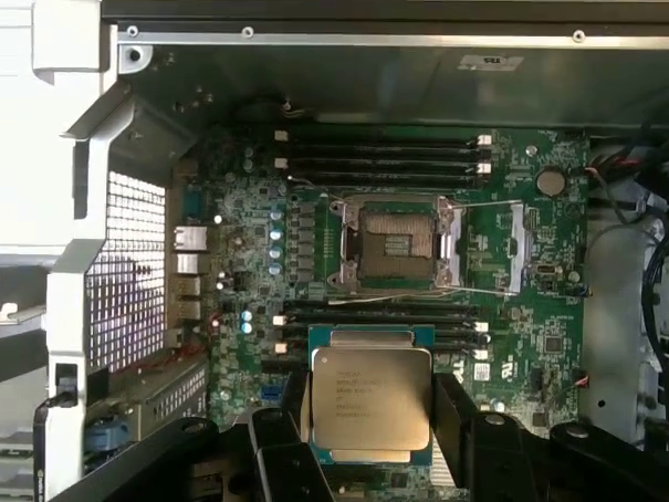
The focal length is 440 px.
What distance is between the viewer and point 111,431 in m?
0.218

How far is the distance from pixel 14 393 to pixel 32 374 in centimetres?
2.3

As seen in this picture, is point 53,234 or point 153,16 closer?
point 153,16

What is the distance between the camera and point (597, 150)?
0.343m

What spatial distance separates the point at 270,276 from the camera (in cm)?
34.0

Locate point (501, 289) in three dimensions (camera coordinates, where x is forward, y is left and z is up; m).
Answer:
(0.332, -0.128, -0.029)

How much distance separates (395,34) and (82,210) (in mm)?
164

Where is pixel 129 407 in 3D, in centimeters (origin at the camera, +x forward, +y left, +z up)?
(23.0, 11.0, -8.4)

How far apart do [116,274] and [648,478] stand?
0.236 metres

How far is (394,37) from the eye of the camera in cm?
18.7

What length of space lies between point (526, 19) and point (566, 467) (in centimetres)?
17.4

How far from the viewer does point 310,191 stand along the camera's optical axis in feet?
1.111

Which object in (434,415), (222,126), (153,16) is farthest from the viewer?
(222,126)

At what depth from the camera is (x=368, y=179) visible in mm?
335

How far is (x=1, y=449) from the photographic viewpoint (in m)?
0.340

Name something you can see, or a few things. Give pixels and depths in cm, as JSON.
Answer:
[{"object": "motherboard", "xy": [535, 312], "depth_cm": 33.2}]

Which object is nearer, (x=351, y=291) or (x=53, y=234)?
(x=351, y=291)

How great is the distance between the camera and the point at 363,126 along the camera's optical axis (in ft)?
1.112
